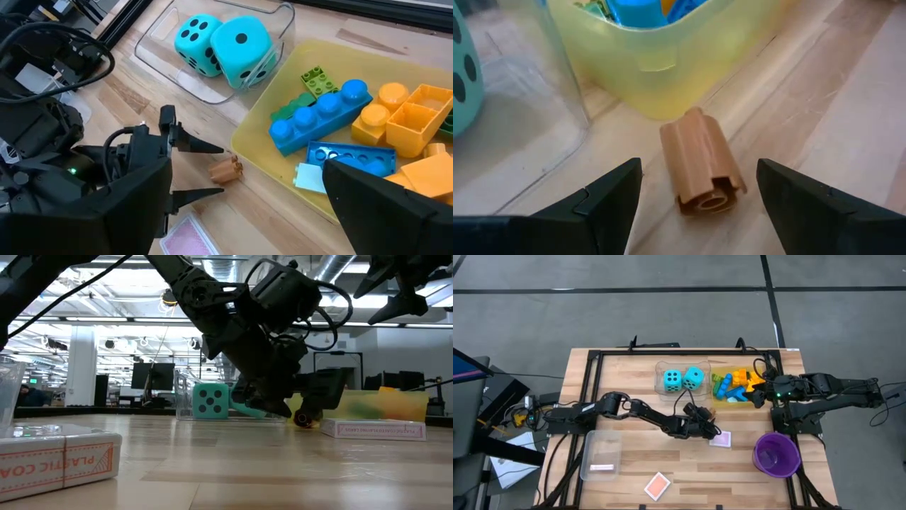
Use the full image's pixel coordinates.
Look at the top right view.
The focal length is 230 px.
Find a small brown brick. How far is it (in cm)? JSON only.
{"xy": [700, 166], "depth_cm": 9.7}
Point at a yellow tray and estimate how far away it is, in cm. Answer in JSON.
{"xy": [658, 71], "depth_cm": 12.0}
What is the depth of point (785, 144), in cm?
13.2
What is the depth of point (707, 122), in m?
0.107
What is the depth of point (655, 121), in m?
0.148
